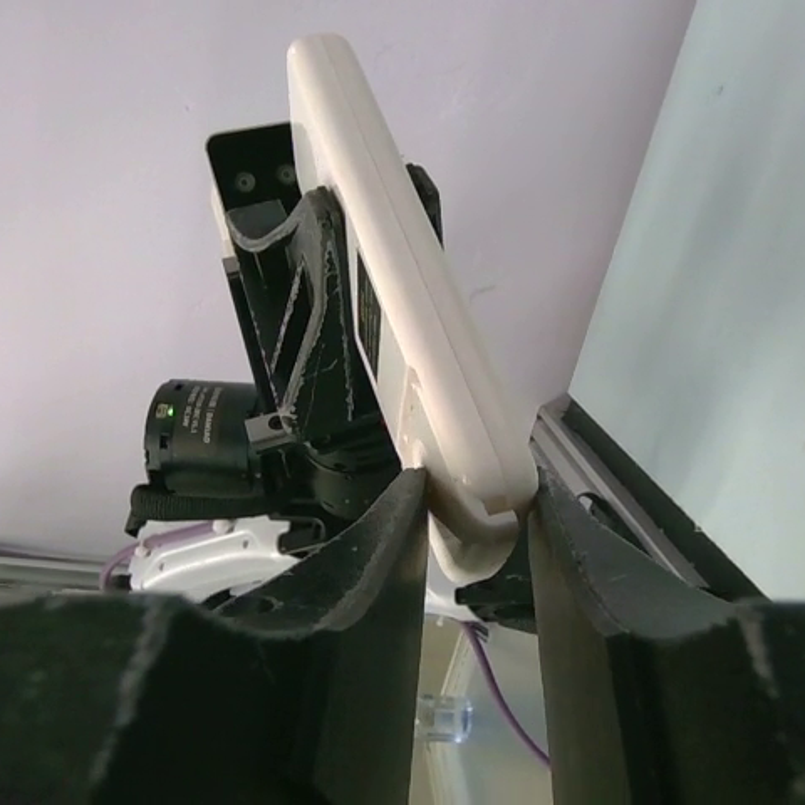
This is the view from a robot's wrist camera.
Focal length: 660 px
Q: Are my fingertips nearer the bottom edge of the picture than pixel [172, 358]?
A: Yes
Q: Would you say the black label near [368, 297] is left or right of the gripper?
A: Left
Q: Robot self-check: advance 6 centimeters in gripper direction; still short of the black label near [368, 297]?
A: No
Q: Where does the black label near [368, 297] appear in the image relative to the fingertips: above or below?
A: Above
